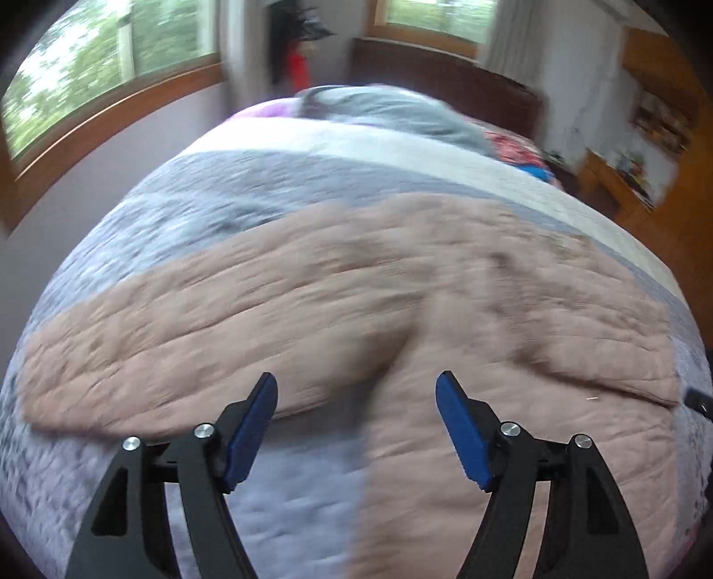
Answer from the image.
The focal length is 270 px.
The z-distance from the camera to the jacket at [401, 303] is 20.9 cm.
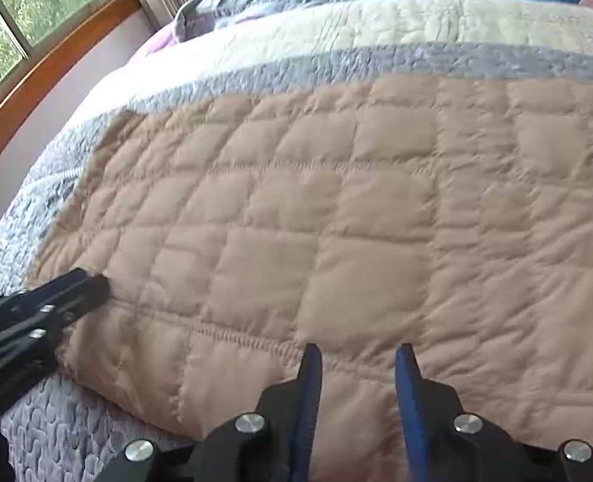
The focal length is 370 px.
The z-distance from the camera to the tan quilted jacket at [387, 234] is 17.4 cm.
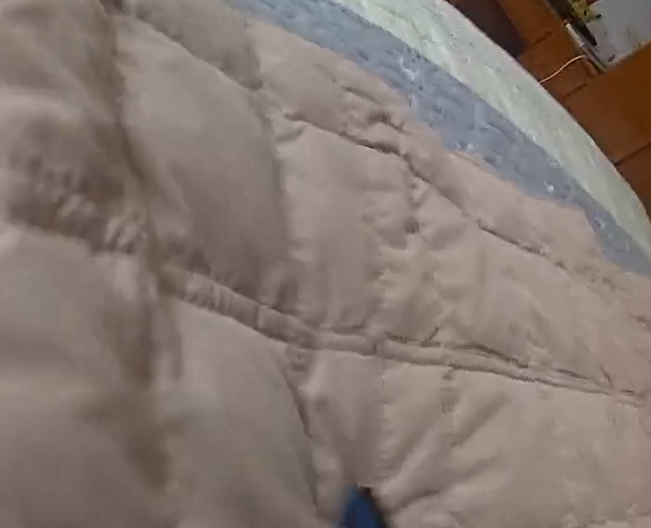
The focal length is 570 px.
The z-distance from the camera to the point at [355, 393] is 11.8 cm.
